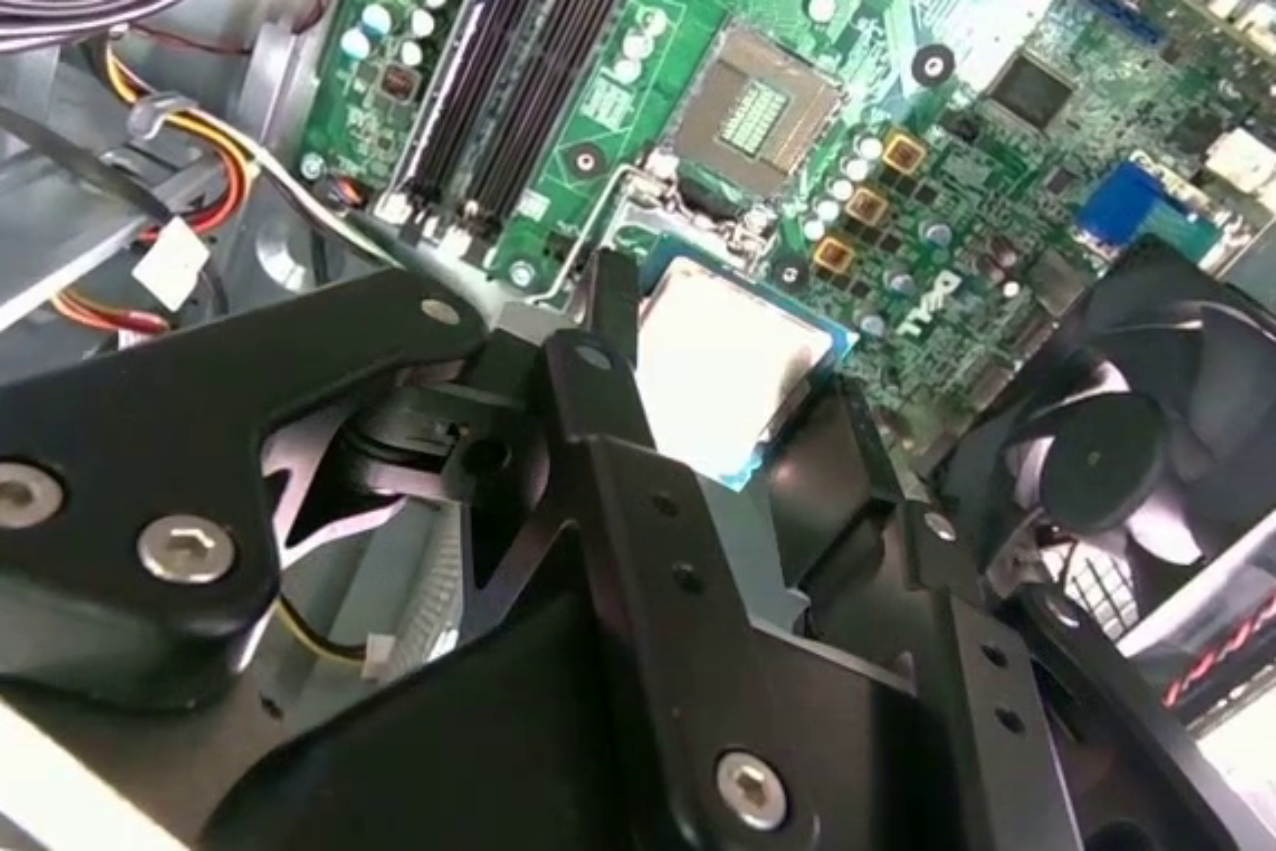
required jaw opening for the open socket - 39 mm.
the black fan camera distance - 200 mm.
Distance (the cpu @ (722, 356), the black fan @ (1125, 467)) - 111 mm.
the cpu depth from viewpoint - 148 mm.
